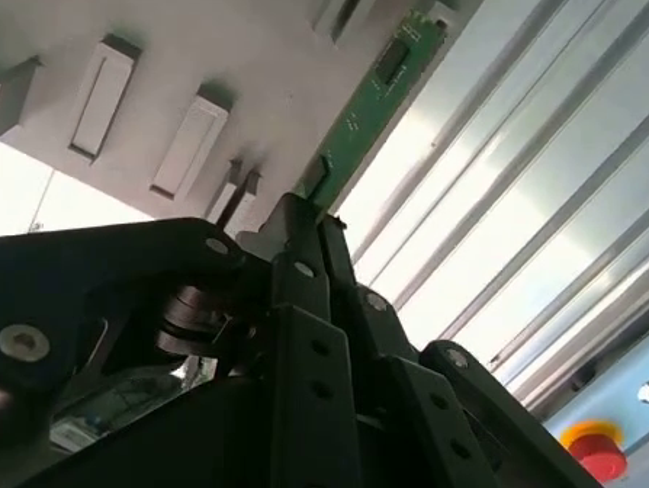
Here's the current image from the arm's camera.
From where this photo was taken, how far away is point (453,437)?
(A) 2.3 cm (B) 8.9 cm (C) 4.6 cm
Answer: (B)
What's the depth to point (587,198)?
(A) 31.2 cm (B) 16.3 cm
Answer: (A)
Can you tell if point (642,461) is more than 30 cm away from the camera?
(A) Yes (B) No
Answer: (A)
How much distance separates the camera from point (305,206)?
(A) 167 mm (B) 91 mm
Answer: (A)
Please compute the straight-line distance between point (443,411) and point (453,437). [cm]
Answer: 0.6 cm.
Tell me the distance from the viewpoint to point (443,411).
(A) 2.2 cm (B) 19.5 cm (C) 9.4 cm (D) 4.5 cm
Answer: (C)
